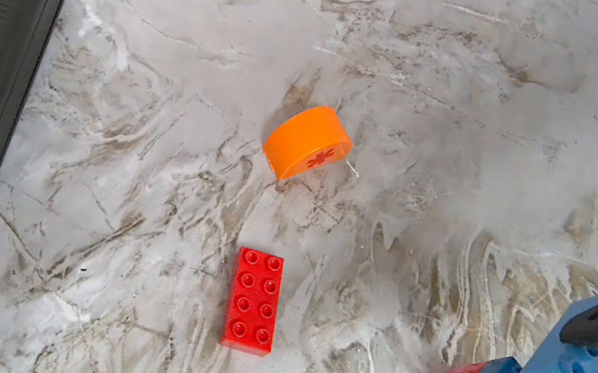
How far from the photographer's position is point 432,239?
16.83 inches

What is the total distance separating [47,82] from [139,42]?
0.09 meters

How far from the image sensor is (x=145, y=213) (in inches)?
13.64

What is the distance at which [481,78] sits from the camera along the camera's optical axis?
0.52 meters

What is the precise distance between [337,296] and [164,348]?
0.13 meters

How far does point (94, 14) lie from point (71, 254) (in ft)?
0.68

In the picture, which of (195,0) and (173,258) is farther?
(195,0)

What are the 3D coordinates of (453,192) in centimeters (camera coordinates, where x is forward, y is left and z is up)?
(45.5, -12.2, -0.6)

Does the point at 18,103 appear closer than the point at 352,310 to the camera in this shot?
Yes

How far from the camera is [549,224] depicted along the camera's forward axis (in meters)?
0.48

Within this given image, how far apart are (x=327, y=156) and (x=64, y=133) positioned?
20.9 cm

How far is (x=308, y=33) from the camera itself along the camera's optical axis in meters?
0.47

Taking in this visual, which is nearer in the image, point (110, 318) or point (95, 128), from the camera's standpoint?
point (110, 318)

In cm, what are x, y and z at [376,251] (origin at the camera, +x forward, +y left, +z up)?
(40.4, -5.5, -4.9)

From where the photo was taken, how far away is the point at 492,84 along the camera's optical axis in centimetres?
52.5

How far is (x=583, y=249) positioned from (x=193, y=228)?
0.33 meters

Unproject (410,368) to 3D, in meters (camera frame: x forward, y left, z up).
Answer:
(0.374, -0.074, -0.123)

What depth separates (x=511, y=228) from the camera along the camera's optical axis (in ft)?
1.51

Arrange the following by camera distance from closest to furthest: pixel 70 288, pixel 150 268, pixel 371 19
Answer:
pixel 70 288 → pixel 150 268 → pixel 371 19

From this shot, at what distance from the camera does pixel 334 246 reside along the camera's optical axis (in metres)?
0.39

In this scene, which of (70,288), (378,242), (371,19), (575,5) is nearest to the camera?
(70,288)

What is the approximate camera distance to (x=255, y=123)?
1.359 ft

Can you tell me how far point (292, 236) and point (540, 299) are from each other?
0.20m
